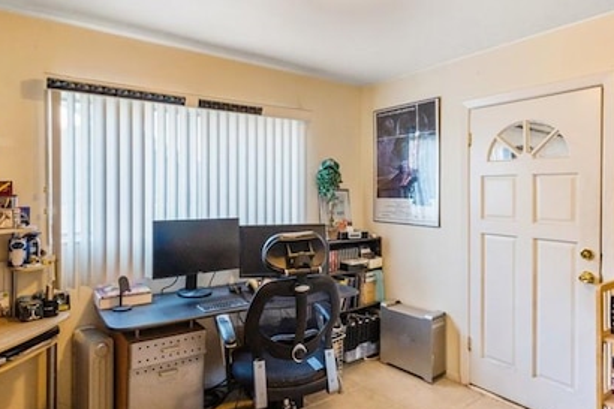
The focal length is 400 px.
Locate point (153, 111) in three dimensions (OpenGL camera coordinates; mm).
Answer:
(-1022, 619, -2626)

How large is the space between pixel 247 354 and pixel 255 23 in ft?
6.18

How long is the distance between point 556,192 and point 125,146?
2728 mm

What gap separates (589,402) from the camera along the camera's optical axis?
7.99 feet

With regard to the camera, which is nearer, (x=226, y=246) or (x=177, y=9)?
(x=177, y=9)

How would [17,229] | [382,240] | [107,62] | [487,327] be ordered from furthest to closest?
[382,240] > [487,327] > [107,62] > [17,229]

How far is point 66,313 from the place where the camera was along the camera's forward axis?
7.09ft

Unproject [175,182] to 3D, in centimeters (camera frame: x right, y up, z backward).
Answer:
(-91, 16, -274)

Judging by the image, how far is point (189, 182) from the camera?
2785 millimetres

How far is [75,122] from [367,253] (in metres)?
2.46

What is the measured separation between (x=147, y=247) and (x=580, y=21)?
2.98 m

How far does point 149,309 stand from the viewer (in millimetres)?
2348

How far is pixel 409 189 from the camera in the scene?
3.44m

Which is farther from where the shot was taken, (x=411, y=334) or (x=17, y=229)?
(x=411, y=334)

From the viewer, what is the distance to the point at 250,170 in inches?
122

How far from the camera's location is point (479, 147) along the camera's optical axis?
2.94m

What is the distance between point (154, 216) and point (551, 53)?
2739 millimetres

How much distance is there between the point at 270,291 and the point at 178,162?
4.35 feet

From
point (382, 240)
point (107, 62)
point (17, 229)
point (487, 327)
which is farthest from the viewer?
point (382, 240)

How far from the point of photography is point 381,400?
9.29 ft

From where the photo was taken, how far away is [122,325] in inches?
81.7

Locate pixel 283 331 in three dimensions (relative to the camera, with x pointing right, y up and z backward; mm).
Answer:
(-122, -644, -2054)

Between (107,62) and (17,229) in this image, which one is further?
(107,62)
